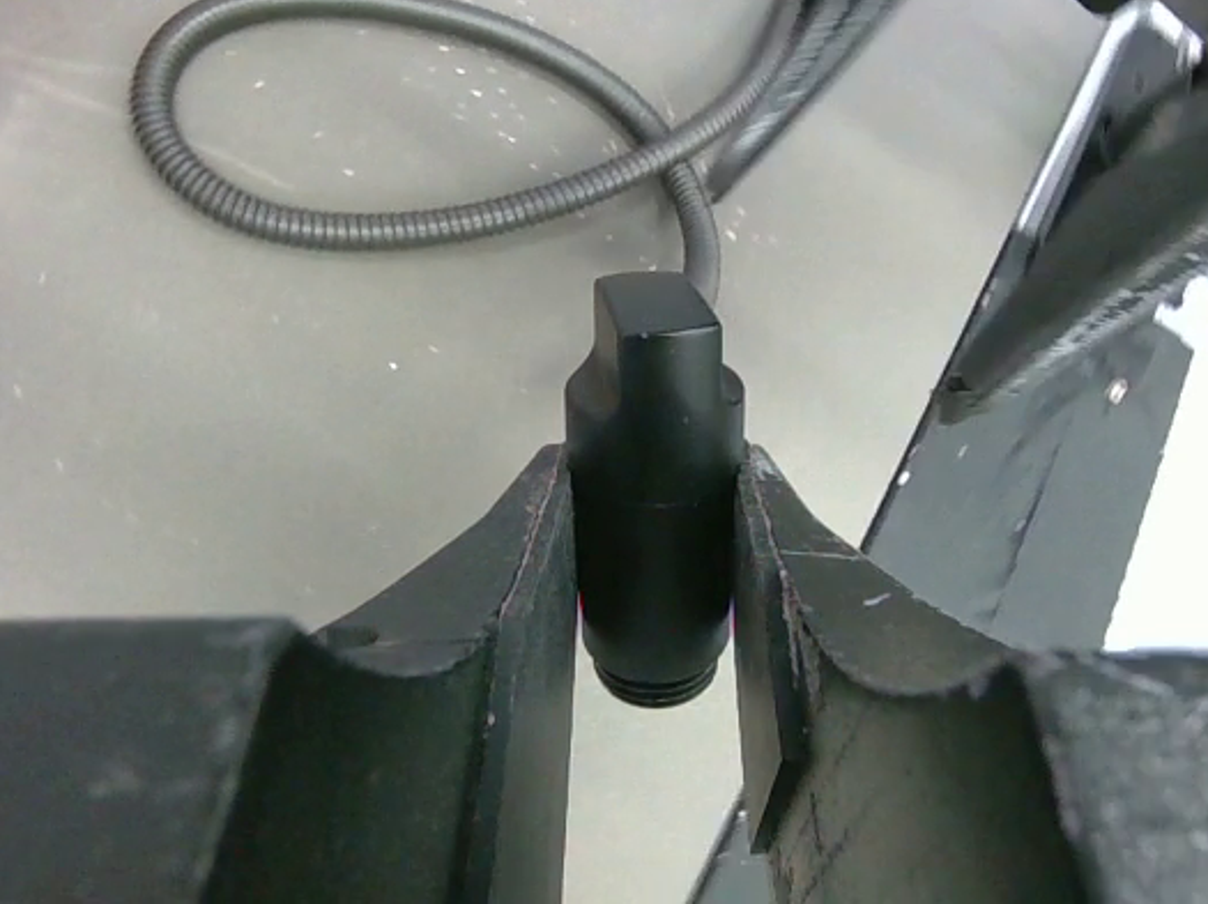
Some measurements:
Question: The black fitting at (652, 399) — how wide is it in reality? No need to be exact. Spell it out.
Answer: two centimetres

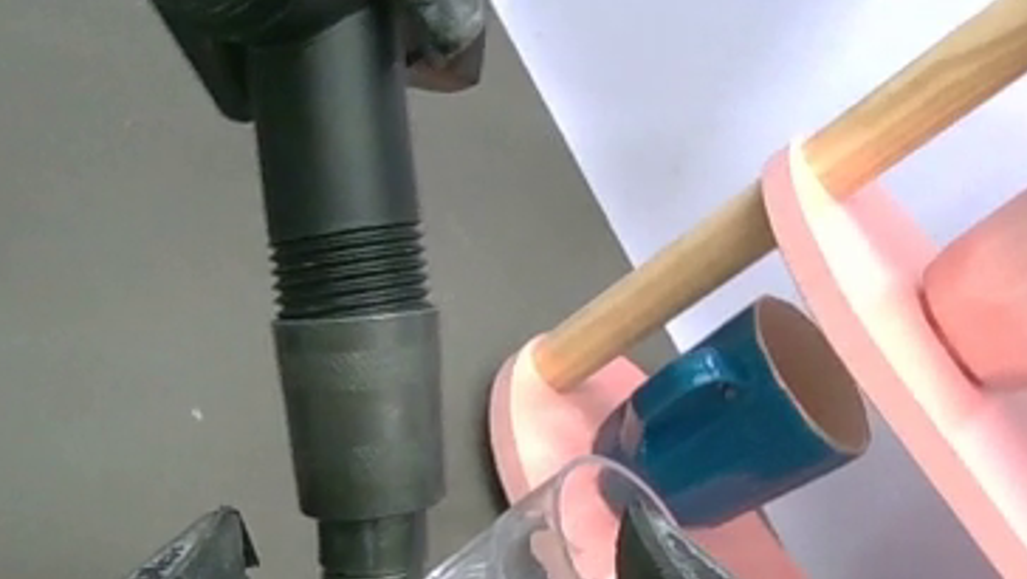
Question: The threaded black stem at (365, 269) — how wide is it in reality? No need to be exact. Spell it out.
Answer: one centimetre

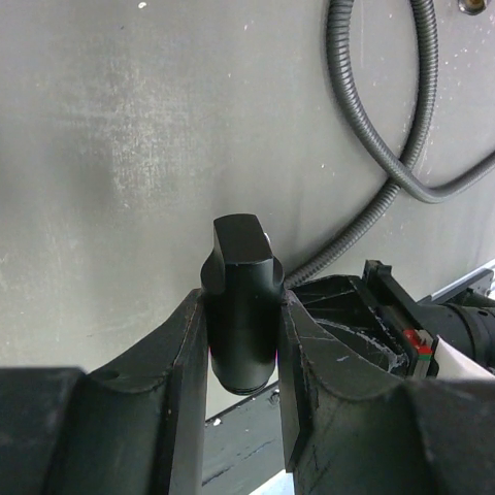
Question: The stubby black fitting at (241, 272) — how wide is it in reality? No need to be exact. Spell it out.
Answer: two centimetres

